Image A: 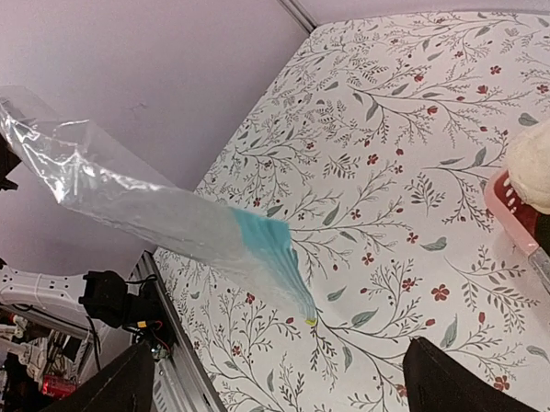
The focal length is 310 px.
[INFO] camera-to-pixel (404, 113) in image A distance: 390 mm.
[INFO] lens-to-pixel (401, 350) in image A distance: 257 mm.
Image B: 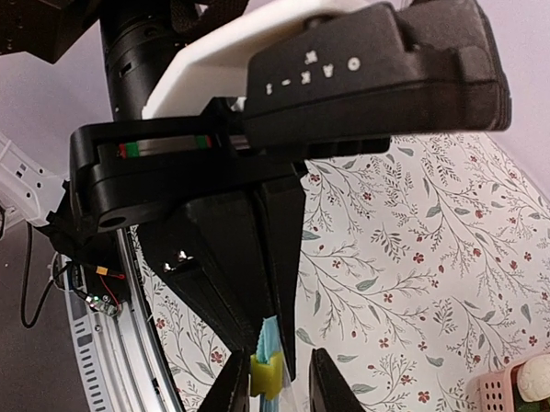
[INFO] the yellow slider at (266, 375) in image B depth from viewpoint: 86 mm.
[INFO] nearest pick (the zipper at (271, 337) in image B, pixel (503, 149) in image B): The zipper at (271, 337) in image B.
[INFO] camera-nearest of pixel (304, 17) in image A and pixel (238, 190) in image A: Pixel (238, 190) in image A.
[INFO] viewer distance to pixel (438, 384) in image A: 70 mm.
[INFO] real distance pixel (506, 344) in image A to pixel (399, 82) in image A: 377 mm.
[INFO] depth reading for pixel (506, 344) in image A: 194 mm.
